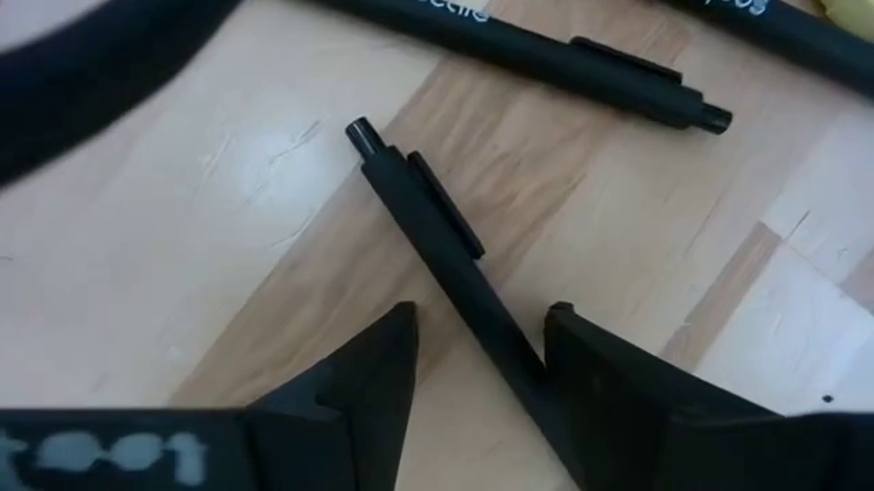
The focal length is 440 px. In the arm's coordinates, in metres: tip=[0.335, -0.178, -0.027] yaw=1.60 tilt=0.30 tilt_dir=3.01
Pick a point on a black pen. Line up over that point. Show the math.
Black pen: at (434, 236)
Where the gripper would land: (480, 326)
Error right in the image ≈ -0.012 m
Error up in the image ≈ 0.023 m
Image right, in the arm's axes = (cos(yaw), sin(yaw)) = (cos(1.60), sin(1.60)) = (-0.029, 1.000)
Image up, in the arm's axes = (-sin(yaw), cos(yaw)) = (-1.000, -0.029)
Move = error right · image right + error up · image up = -0.012 · (-0.029, 1.000) + 0.023 · (-1.000, -0.029) = (-0.023, -0.013) m
Goal = tip + move = (0.335, -0.178) + (-0.023, -0.013) = (0.312, -0.191) m
Distance to move = √((-0.023)² + (-0.013)²) = 0.026 m
Lined up to begin with (within 0.02 m)? 0.026 ≥ 0.02, so no
